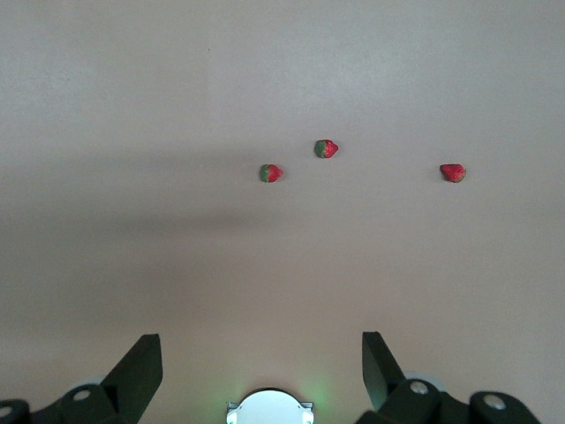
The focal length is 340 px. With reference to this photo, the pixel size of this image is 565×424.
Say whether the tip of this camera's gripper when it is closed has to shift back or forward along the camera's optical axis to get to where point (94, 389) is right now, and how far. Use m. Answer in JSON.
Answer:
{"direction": "back", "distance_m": 0.058}

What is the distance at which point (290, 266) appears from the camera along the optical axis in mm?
652

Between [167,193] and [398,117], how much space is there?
42.1 centimetres

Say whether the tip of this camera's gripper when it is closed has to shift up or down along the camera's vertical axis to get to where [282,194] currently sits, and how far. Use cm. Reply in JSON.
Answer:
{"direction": "up", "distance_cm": 9.3}

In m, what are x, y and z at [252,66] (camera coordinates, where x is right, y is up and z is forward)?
(-0.052, 0.235, 0.545)

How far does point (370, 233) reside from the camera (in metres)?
0.633

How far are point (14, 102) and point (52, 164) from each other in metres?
0.110

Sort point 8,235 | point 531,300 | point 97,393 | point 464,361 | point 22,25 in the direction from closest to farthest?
point 97,393, point 22,25, point 8,235, point 531,300, point 464,361

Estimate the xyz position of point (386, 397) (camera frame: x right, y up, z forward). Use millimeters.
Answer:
(34, -62, 114)

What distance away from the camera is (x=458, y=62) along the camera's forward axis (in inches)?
21.42

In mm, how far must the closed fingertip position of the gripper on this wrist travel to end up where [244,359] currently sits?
612

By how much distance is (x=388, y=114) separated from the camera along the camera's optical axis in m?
0.569

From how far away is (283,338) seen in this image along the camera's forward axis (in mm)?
702

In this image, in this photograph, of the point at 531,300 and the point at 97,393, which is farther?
the point at 531,300

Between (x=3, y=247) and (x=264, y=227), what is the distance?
0.493 metres

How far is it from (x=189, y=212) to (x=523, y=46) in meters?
0.617

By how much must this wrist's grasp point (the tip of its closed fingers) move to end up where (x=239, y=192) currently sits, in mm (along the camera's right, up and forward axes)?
(-69, 97, 444)

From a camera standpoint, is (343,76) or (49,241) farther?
(49,241)

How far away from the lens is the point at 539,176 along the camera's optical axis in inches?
23.64

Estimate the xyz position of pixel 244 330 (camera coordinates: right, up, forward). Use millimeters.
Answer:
(-83, -239, 696)

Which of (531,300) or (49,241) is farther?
(531,300)

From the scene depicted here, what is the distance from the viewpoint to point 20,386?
2.402 ft

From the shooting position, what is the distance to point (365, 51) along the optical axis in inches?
21.21

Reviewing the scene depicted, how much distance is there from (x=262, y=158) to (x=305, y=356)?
16.63 inches

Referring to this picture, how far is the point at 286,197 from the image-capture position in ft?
2.006

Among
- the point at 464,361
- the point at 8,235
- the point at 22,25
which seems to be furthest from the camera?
the point at 464,361
